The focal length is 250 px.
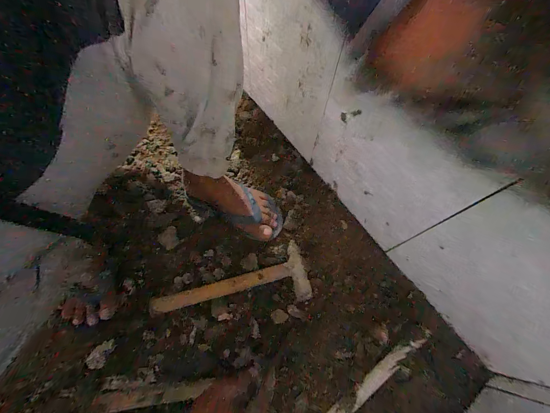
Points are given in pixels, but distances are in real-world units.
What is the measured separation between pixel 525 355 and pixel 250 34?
69.7 cm

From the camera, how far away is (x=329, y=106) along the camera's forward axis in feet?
1.342

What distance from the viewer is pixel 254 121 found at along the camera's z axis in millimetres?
665

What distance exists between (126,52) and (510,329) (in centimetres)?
57.0

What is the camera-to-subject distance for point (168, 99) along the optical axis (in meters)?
0.281

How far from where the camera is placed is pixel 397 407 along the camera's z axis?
0.417m

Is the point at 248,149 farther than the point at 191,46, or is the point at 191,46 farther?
the point at 248,149

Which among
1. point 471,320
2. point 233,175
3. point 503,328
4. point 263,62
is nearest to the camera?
point 503,328

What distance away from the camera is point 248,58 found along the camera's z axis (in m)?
0.551

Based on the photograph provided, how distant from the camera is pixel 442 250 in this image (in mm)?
368

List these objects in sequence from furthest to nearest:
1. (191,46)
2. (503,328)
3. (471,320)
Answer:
1. (471,320)
2. (503,328)
3. (191,46)

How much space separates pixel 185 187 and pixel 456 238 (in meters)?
0.539

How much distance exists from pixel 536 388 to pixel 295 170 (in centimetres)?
55.3

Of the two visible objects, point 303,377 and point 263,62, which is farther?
point 263,62

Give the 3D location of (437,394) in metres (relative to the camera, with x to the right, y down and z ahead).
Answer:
(0.274, 0.316, 0.417)

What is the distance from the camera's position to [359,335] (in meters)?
0.492

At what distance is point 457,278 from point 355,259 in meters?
0.182

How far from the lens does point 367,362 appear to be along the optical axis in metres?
0.467

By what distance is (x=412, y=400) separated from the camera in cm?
41.9

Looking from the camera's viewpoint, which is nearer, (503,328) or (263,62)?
(503,328)

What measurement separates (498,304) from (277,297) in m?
0.342

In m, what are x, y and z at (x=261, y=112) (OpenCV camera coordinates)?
(-0.036, -0.252, 0.664)

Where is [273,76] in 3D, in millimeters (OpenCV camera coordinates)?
(-3, -270, 513)
